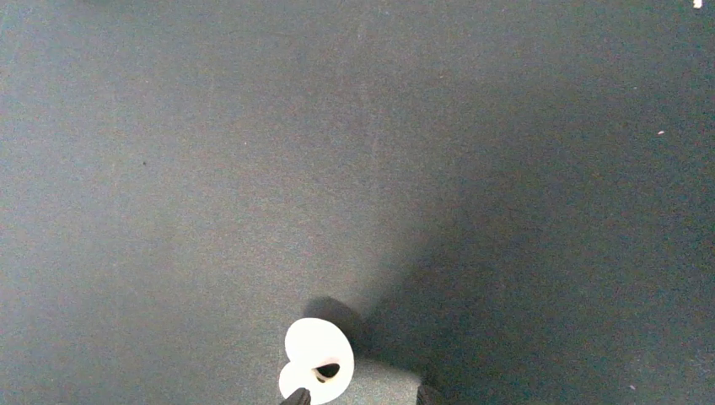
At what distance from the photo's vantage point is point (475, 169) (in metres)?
0.104

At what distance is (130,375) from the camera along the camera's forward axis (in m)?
0.150

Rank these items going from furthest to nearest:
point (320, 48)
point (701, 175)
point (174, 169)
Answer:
point (174, 169) → point (320, 48) → point (701, 175)

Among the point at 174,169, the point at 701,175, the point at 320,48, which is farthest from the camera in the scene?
the point at 174,169

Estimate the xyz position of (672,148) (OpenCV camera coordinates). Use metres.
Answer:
(0.078, -0.014, 0.088)

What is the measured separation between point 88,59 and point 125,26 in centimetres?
2.4

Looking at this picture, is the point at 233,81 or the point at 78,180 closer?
the point at 233,81

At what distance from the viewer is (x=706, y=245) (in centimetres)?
8.6

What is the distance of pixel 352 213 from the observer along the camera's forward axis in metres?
0.117

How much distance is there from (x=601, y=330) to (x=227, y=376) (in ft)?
0.399

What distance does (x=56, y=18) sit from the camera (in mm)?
163

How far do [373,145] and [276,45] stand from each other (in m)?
0.050

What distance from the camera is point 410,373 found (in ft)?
0.363

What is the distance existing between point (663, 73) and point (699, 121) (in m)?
0.014

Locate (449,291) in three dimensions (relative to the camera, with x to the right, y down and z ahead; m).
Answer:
(0.028, 0.026, 0.107)

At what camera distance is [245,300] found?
130mm

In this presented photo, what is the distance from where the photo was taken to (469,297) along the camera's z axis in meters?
0.105

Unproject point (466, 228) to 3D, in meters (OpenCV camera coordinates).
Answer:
(0.033, 0.007, 0.105)

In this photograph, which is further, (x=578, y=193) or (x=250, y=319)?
(x=250, y=319)

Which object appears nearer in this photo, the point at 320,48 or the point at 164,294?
the point at 320,48

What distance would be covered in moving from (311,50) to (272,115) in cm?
2.5

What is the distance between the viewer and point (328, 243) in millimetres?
120

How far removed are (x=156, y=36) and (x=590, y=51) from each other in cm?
15.1
